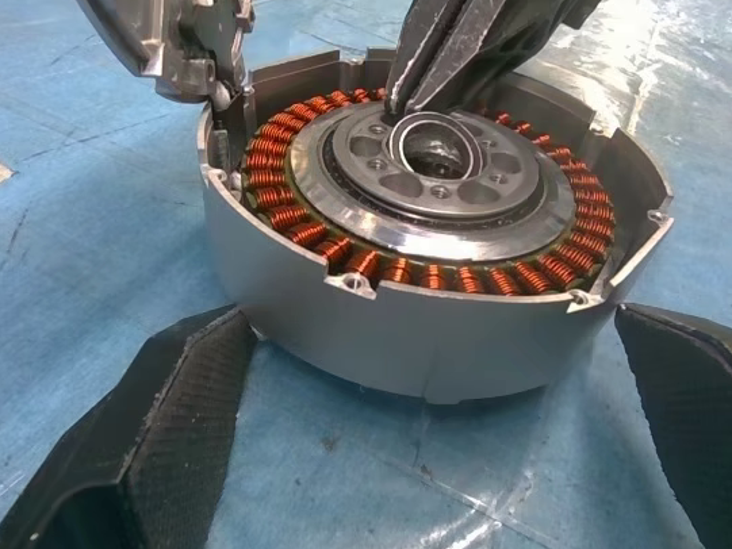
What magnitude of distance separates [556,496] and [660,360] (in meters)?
0.029

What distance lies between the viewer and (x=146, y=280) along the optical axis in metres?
0.115

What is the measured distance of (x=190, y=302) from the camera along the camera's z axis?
4.41 inches

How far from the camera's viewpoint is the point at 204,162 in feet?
0.306

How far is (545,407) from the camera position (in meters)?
0.104

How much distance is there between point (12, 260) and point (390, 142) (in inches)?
3.31

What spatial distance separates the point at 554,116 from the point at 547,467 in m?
0.081

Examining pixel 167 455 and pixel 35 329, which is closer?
pixel 167 455

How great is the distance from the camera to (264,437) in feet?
0.303

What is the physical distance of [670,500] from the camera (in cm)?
9.3

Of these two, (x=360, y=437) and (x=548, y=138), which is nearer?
(x=360, y=437)

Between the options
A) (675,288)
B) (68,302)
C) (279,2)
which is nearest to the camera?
(68,302)

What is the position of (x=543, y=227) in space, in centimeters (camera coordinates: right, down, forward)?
(3.3, -0.9, 9.8)

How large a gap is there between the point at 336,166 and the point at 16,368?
6.9 centimetres

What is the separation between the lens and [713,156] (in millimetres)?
197

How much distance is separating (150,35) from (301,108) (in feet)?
0.133

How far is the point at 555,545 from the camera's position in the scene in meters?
0.085

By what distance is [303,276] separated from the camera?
0.079 meters

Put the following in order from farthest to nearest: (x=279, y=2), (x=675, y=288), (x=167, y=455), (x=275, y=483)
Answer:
(x=279, y=2) → (x=675, y=288) → (x=275, y=483) → (x=167, y=455)

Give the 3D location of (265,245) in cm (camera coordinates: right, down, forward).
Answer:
(-1.5, -0.4, 8.0)

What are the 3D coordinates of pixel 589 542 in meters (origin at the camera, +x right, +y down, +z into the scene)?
(0.037, 0.044, 0.086)
